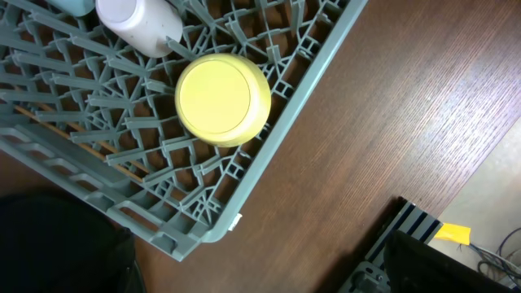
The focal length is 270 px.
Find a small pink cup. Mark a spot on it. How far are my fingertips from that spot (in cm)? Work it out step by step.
Where the fingertips would meet: pixel (257, 242), depth ≈ 9.5 cm
Small pink cup: pixel (139, 19), depth ≈ 28.1 cm
Ahead = object depth − fingertip depth = 28.1 − 9.5 = 18.6 cm
Right of the fingertips ≈ -12.7 cm
Down from the fingertips ≈ -17.0 cm
Distance = √(ahead² + right² + down²) = √(18.6² + (-12.7)² + (-17.0)²) = 28.2 cm
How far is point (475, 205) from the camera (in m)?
1.107
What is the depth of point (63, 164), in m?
0.352
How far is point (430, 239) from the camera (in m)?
0.361
